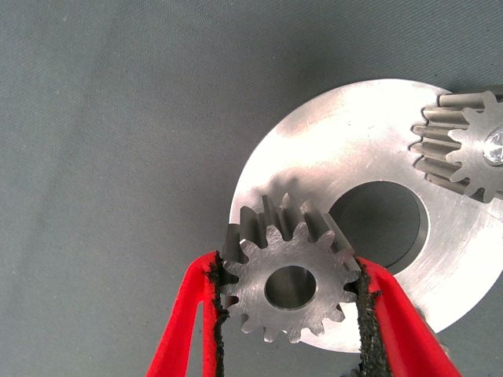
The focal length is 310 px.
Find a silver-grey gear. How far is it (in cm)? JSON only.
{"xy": [288, 254], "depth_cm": 8.5}
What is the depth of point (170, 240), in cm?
14.8
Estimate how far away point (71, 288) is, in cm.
15.3
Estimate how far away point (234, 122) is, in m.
0.14
